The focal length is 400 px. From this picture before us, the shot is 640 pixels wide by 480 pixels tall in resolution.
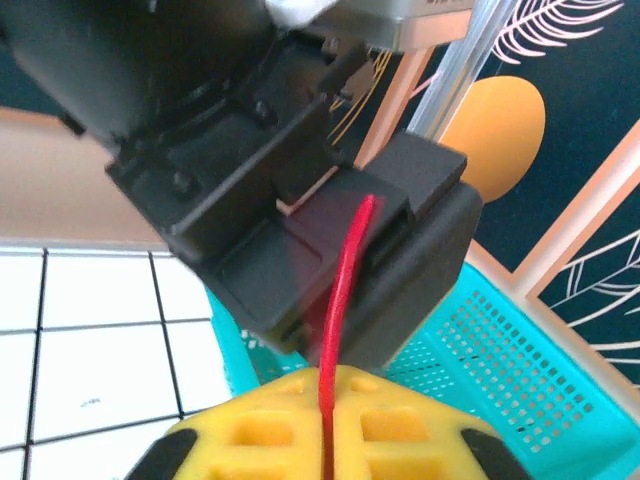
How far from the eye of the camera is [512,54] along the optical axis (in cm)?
51.6

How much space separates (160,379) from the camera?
1.100ft

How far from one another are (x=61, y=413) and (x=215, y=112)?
29.8cm

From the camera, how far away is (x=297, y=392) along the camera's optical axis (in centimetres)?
7.9

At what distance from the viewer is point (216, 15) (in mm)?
79

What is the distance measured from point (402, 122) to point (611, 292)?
35.3cm

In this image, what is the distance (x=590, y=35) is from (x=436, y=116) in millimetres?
203

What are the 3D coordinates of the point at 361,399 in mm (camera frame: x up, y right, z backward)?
(-29, 8, -74)

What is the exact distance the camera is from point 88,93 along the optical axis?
78mm

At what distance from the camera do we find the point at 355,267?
0.084 meters

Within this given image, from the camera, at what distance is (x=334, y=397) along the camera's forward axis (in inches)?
2.81

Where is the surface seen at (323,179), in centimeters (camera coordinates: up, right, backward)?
(1.5, 0.1, -9.1)

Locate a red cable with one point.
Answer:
[345,286]

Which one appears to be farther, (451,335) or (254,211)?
(451,335)

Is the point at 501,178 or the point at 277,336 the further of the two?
the point at 501,178

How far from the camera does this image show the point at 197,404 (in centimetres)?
32.9

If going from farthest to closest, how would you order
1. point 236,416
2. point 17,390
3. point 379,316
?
point 17,390 > point 379,316 > point 236,416

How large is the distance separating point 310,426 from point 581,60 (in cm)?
54.3
